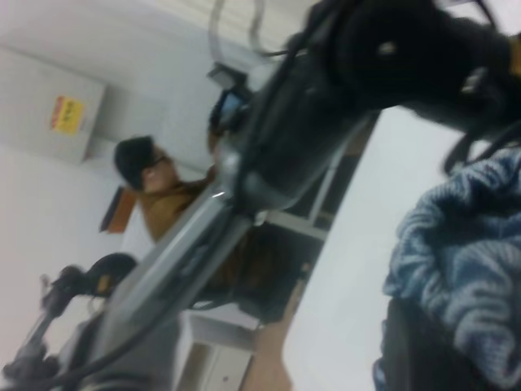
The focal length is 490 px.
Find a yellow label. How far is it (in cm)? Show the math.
Position in the image: (67, 114)
Endpoints: (62, 133), (72, 97)
Apparent size = √((72 - 62)² + (133 - 97)²) = 37 px
Physical size ≈ 22.7 cm
Depth = focal length · physical size / apparent size = 490 · 22.7 / 37 = 300.6 cm
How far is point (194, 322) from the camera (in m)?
3.386
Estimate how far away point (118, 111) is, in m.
3.164
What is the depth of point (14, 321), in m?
3.336
